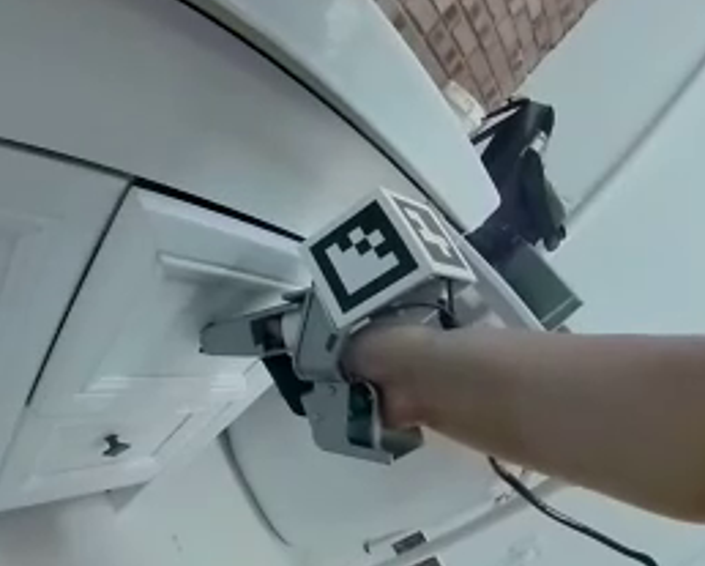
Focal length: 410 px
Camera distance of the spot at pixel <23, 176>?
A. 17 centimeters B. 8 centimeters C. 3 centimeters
A. 17 centimeters
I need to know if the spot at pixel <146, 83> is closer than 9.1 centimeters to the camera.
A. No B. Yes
A. No
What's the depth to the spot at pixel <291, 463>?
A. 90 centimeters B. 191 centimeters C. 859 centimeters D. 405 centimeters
A. 90 centimeters
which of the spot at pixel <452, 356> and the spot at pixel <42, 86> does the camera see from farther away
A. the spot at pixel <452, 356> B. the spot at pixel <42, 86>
A. the spot at pixel <452, 356>
